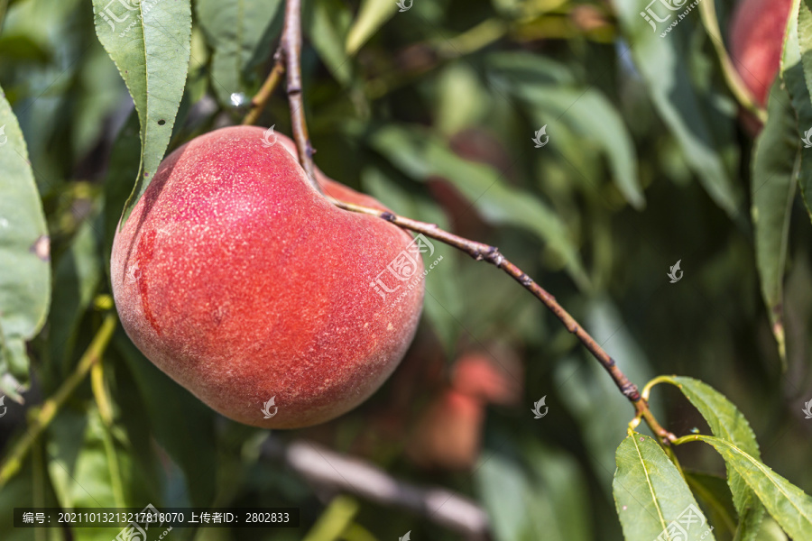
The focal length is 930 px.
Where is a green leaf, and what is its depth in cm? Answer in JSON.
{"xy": [775, 202], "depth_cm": 26.9}
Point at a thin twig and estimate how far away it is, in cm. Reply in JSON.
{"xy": [537, 292], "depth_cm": 22.9}
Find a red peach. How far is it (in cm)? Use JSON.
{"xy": [262, 283], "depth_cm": 21.6}
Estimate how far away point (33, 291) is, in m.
0.234
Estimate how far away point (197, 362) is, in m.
0.221
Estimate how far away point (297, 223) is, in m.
0.221
